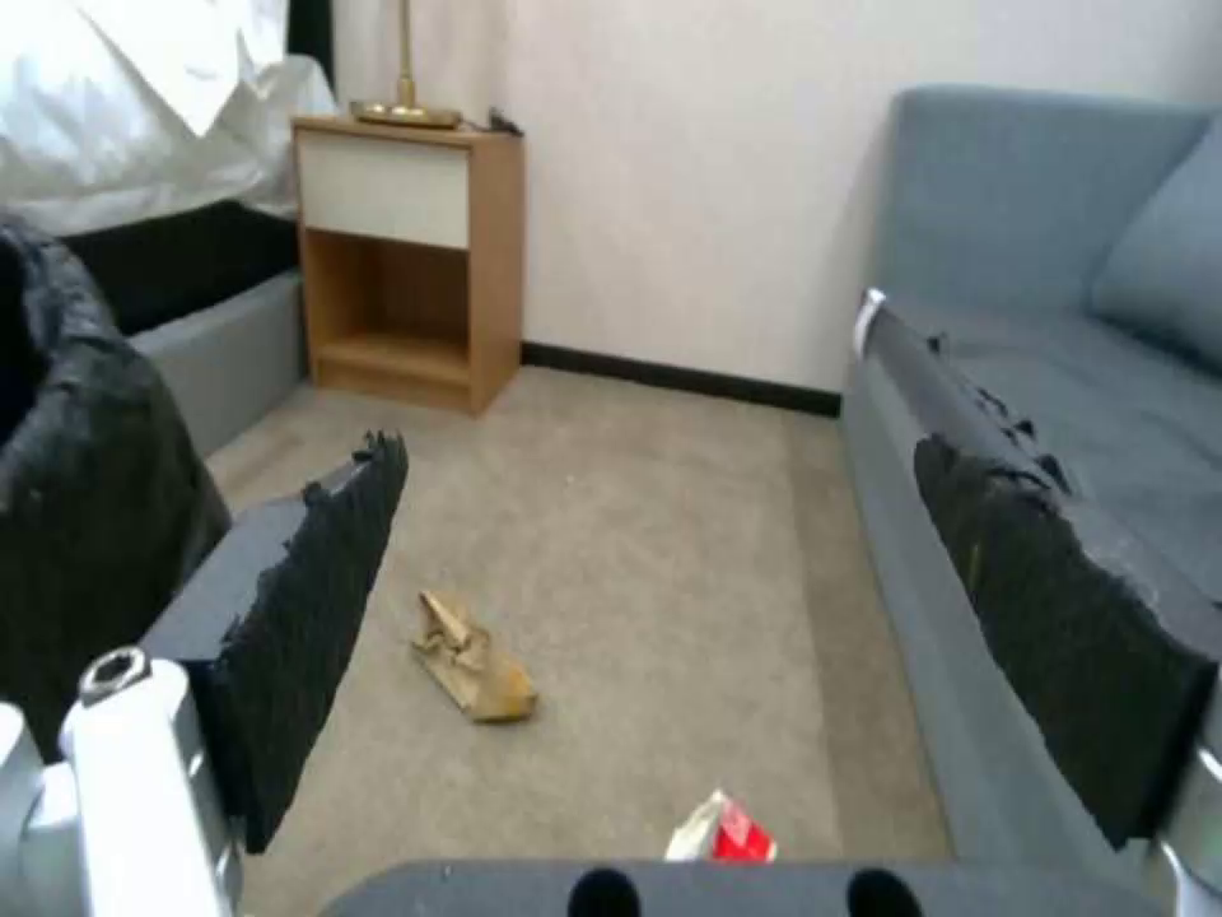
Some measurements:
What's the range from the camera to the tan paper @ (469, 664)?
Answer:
Looks like 0.716 meters.
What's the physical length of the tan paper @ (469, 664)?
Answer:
Looks like 0.160 meters.
